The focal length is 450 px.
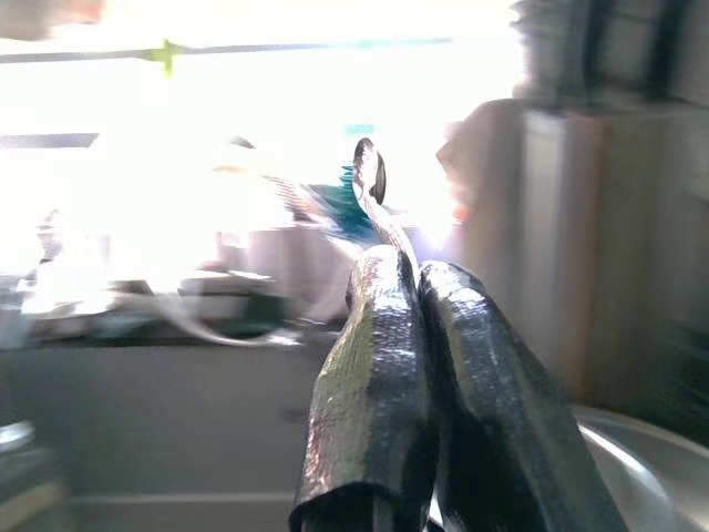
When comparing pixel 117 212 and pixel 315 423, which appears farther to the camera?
pixel 117 212

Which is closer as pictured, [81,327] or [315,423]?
[315,423]

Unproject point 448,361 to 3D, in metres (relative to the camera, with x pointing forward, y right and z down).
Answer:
(0.065, 0.013, 0.014)

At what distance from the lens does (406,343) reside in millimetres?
63

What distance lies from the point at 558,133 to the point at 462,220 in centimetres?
12.6

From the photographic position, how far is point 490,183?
429mm

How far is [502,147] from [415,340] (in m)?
0.40

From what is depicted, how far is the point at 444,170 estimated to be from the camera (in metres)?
0.45

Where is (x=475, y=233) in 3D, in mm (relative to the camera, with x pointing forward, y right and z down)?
(435, 113, -33)

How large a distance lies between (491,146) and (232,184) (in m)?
0.31

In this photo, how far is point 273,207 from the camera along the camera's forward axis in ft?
1.83

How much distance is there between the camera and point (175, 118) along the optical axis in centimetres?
53.8

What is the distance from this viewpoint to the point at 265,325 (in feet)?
1.84

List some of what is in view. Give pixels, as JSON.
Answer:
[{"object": "thin metal spoon", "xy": [371, 178]}]

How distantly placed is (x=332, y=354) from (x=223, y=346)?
0.52m

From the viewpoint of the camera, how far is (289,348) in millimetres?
548

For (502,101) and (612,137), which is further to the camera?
(502,101)

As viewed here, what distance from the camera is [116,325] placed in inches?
21.97
